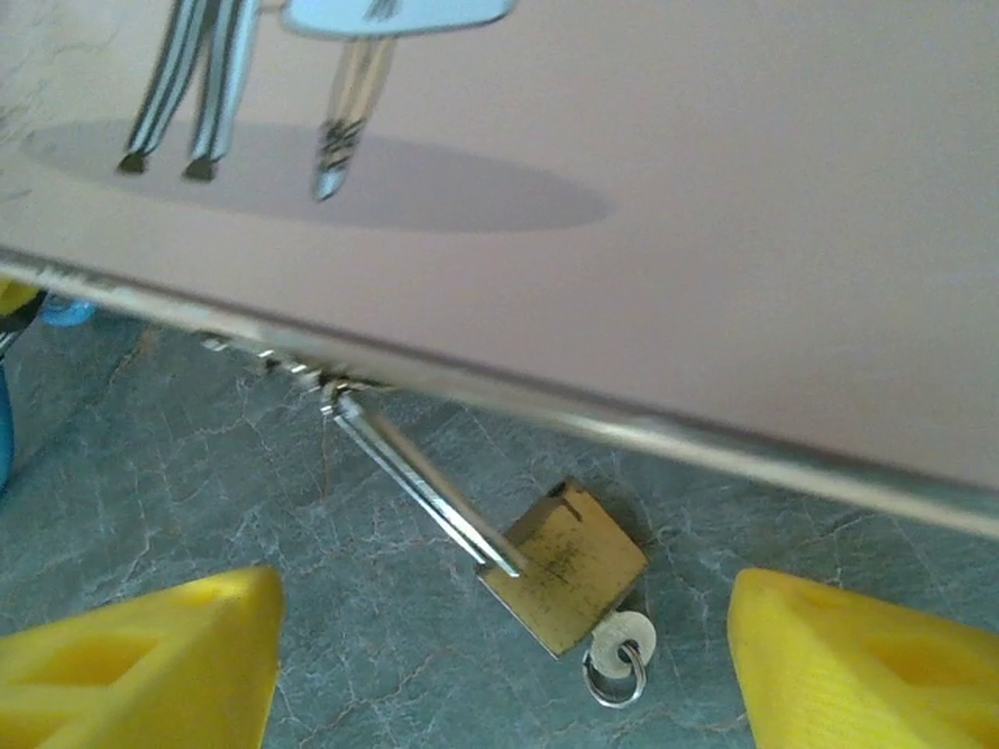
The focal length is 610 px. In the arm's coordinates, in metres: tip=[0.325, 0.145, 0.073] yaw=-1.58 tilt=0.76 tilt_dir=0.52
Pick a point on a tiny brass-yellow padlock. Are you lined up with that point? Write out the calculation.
Tiny brass-yellow padlock: pixel (565, 562)
Spot straight below the gripper: (595, 564)
Error right in the picture ≈ -0.006 m
Error up in the picture ≈ 0.000 m
Picture right, in the arm's axes = (cos(yaw), sin(yaw)) = (cos(-1.58), sin(-1.58)) = (-0.009, -1.000)
Picture up, in the arm's axes = (-sin(yaw), cos(yaw)) = (1.000, -0.009)
Move = error right × picture right + error up × picture up = -0.006 × (-0.009, -1.000) + 0.000 × (1.000, -0.009) = (0.000, 0.006) m
New position = tip + move = (0.325, 0.145) + (0.000, 0.006) = (0.325, 0.151) m
Distance to move = √(0.000² + 0.006²) = 0.006 m
Lined up (within 0.02 m)? 0.006 < 0.02, so yes
